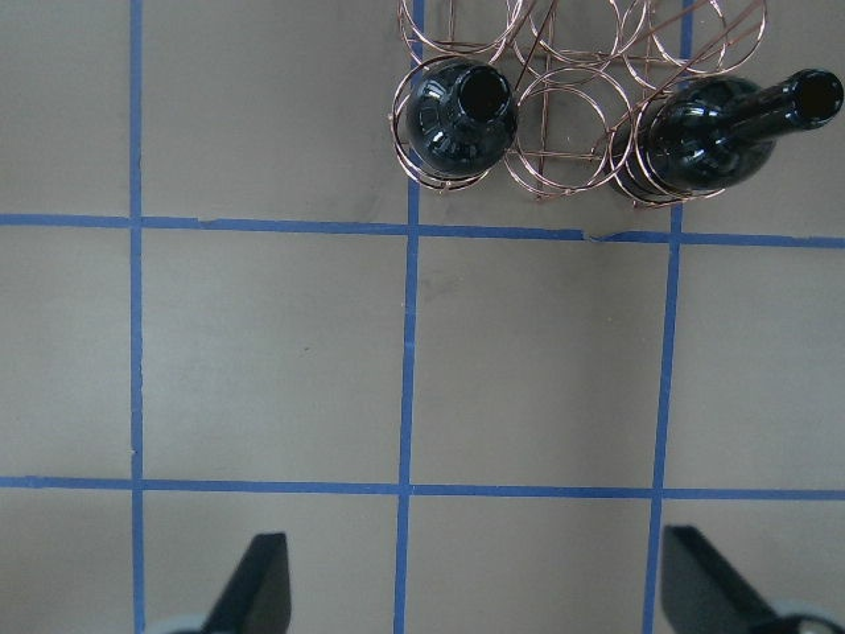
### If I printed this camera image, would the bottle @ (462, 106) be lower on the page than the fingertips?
No.

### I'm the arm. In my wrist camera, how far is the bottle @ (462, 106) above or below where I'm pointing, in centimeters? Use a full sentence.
In the tool frame, the up-or-down offset from the tool line to the bottle @ (462, 106) is 14.6 centimetres up.

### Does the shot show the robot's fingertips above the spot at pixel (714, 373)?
No.

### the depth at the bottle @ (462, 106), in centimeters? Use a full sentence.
The camera sees the bottle @ (462, 106) at a depth of 28.9 centimetres.

